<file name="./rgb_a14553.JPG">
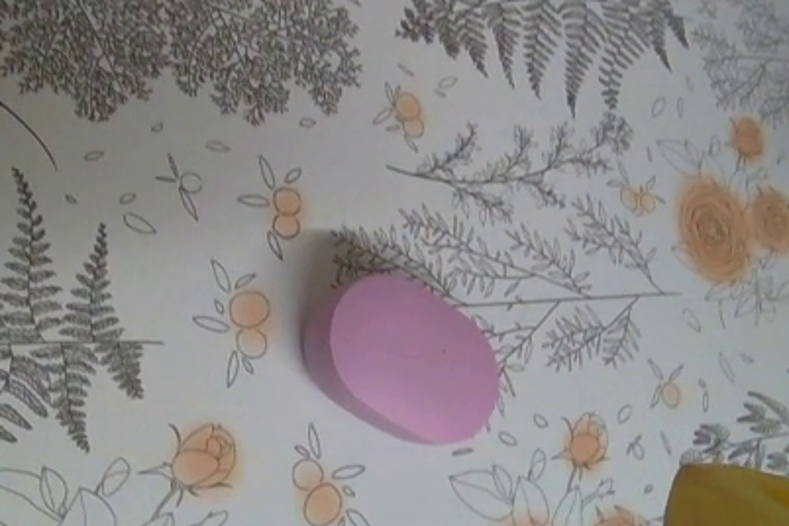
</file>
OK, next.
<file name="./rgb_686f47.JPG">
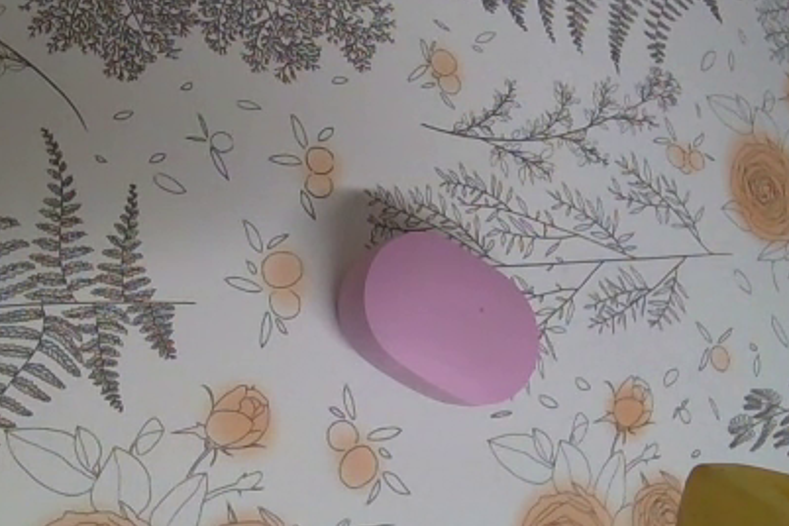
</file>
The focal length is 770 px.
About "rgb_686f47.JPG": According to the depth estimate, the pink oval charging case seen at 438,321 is 213 mm from the camera.
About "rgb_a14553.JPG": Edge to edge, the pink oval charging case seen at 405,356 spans 41 mm.
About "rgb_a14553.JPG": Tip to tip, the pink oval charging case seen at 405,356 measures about 61 mm.
